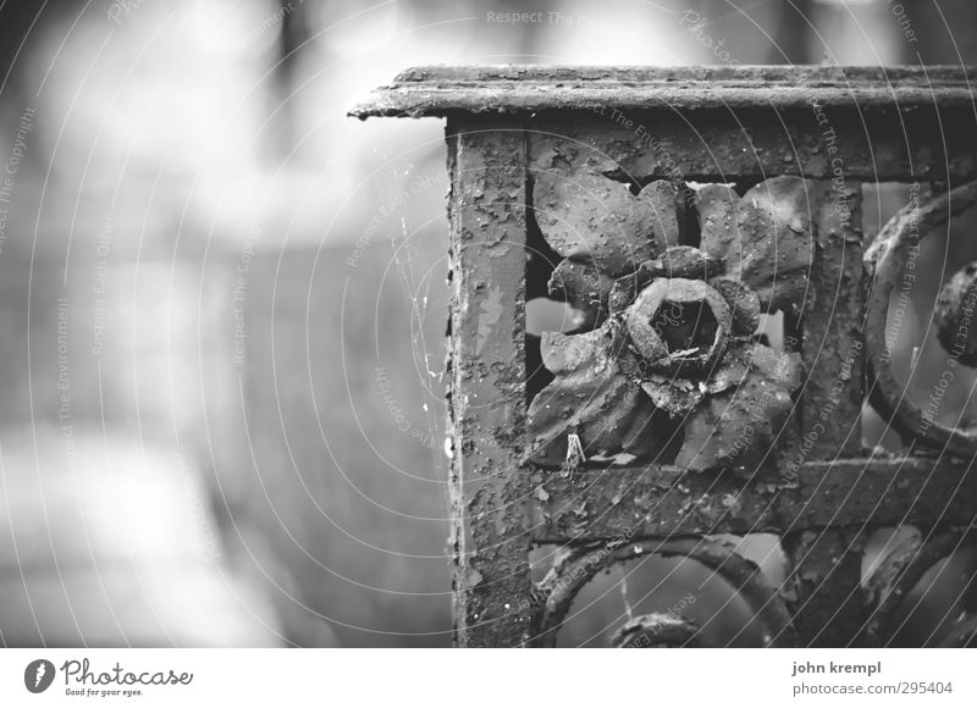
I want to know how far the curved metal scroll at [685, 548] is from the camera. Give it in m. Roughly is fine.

0.34 m

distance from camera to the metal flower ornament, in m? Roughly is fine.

0.33 m

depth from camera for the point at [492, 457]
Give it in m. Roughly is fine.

0.33 m

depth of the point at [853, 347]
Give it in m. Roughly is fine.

0.35 m

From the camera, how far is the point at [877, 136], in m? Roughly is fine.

0.35 m

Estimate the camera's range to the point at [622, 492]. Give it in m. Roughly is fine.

0.34 m

